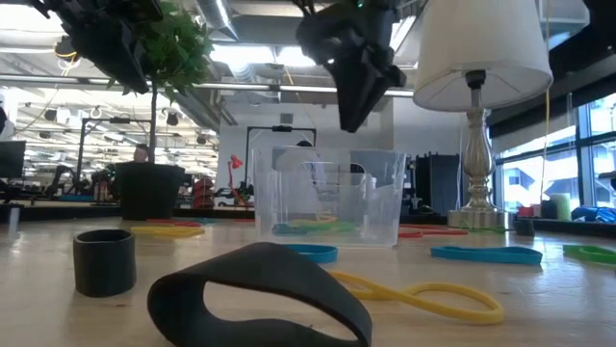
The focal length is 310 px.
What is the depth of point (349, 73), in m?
0.355
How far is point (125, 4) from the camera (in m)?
0.376
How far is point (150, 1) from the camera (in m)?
0.384
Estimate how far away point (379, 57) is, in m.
0.378
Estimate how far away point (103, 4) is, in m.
0.356
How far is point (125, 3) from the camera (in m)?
0.375
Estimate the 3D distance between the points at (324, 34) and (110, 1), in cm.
27.0
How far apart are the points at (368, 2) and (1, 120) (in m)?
0.476
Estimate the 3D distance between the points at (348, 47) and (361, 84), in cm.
4.0
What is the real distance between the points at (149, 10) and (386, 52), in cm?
29.9
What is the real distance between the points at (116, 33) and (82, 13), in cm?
3.5
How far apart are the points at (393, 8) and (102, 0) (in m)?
0.327
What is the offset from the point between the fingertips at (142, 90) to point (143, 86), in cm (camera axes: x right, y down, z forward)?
0.3, -0.3, -0.4
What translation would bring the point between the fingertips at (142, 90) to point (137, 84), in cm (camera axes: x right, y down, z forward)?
-0.4, -0.5, -0.6
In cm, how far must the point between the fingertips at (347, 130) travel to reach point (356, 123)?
1.4
